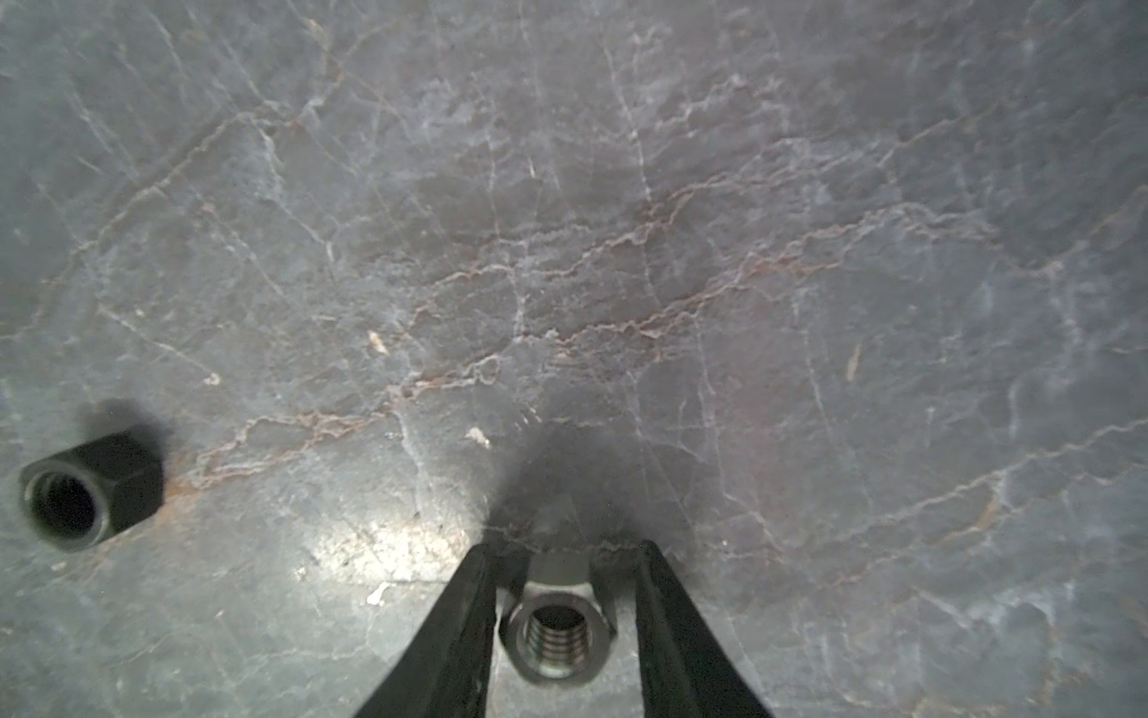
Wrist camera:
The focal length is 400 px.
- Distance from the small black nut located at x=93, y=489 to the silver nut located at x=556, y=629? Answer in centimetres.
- The distance is about 10.5 cm.
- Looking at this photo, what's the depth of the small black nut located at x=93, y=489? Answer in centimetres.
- Around 8.7 cm.
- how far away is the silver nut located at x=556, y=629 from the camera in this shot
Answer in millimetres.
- 95 mm or so.
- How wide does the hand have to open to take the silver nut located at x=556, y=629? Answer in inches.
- 0.9 in wide.
